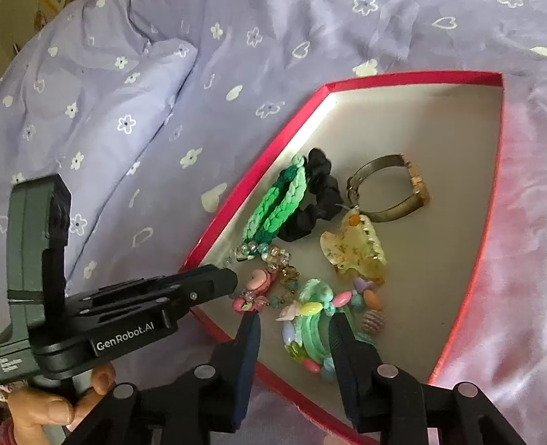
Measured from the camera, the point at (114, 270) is 13.4 in away.
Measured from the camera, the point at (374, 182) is 7.8 in away.
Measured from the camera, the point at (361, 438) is 3.2 in away.
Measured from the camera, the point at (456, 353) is 3.9 in away.
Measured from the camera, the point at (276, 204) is 8.5 in away.
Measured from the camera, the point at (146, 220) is 14.8 in away.
